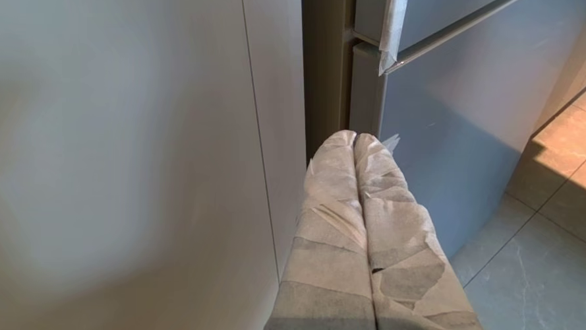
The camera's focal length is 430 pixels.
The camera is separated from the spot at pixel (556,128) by 57.3in.
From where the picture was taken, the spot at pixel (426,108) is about 19.9in away.
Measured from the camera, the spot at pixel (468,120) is 24.7in away.
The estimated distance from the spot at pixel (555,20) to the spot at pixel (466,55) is 10.1in.
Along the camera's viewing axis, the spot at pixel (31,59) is 10.4in out.
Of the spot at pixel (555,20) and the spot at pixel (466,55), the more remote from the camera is the spot at pixel (555,20).
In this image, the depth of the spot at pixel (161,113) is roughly 13.7in.
